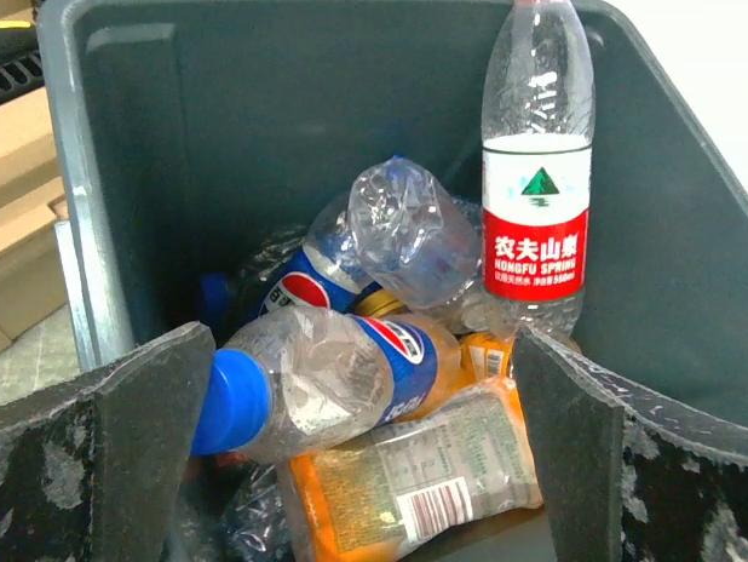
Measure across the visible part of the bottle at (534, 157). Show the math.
Real span ≈ 5.9 cm
Edge pixels: (483, 157), (590, 157)
Span in pixels = 590 − 483 = 107 px
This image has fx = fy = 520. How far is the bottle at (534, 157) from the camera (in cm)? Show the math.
Distance from the camera = focal length × real span / span in pixels = 520 × 5.9 / 107 = 28.7 cm
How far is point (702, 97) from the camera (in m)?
0.731
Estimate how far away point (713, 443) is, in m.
0.069
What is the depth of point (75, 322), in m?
0.161
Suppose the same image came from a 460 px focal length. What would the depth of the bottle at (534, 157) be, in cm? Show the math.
Distance from the camera = focal length × real span / span in pixels = 460 × 5.9 / 107 = 25.4 cm
